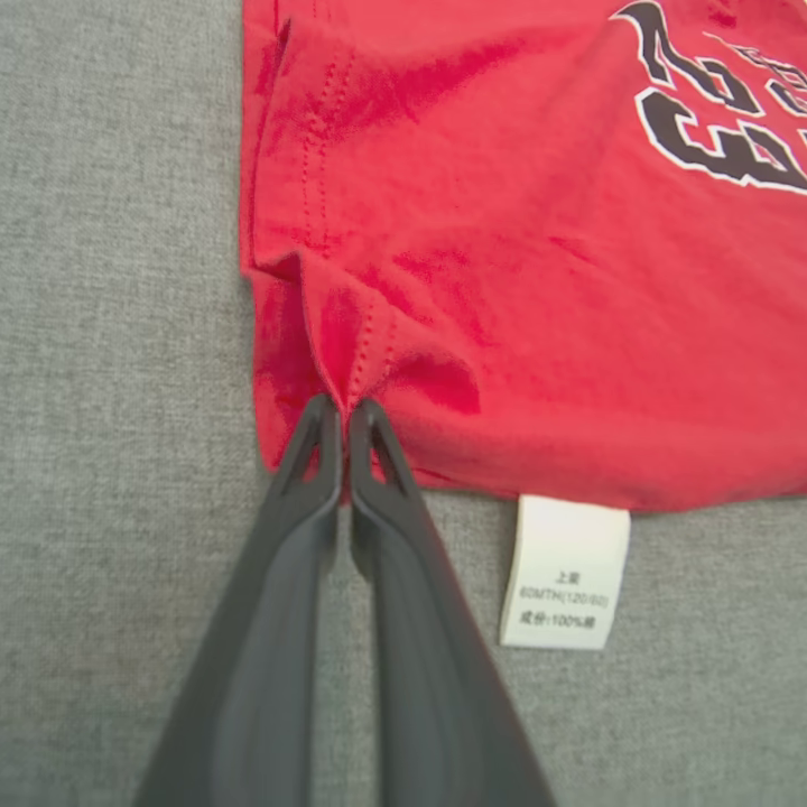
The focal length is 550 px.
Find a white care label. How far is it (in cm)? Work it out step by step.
Location: (574, 536)
Edge pixels: (554, 648), (577, 503)
Apparent size = sqrt((577 - 554)**2 + (648 - 503)**2) = 147 px
True size ~ 3.2 cm
Distance = focal length * true size / apparent size = 550 * 3.2 / 147 = 12.0 cm
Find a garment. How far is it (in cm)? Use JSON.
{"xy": [633, 237], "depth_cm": 16.3}
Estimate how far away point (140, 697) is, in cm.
9.1
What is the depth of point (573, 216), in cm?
15.8
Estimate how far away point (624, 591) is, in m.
0.121
